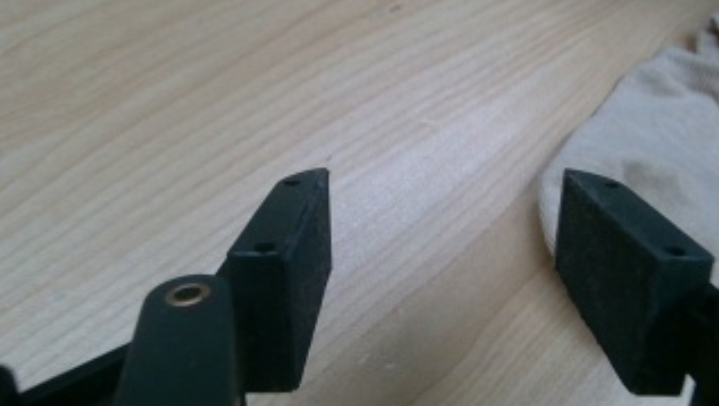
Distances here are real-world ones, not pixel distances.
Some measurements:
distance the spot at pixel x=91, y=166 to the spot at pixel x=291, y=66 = 77mm.
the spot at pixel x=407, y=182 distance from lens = 164mm.
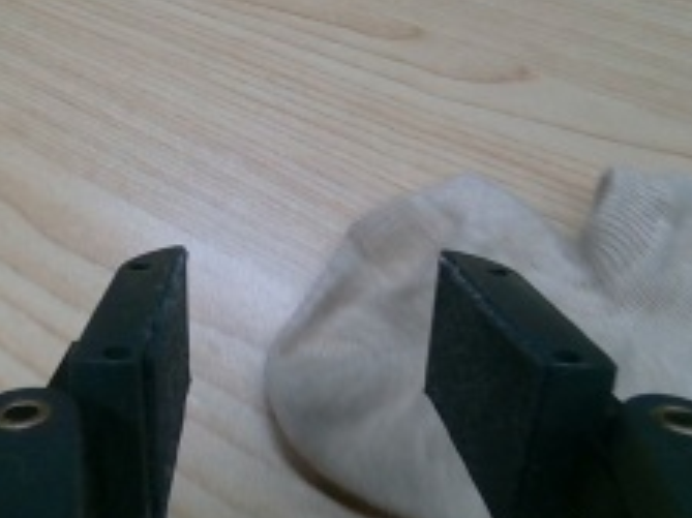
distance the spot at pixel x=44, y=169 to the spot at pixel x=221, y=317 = 67mm.
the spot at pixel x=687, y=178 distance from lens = 181mm.
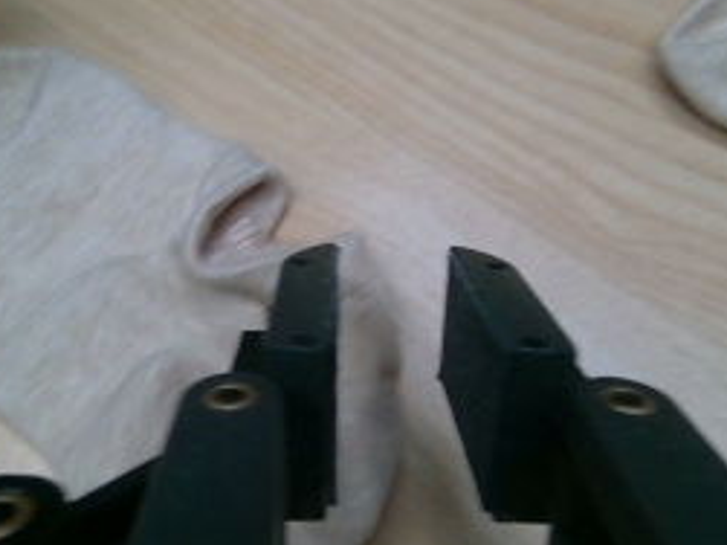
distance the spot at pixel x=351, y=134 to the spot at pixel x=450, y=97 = 29mm.
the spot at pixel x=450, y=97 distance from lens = 170mm.
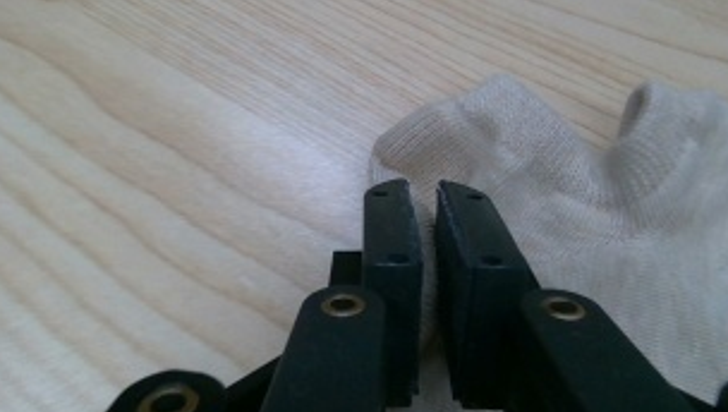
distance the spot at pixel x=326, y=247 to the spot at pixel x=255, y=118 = 38mm.
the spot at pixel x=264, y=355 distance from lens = 104mm.
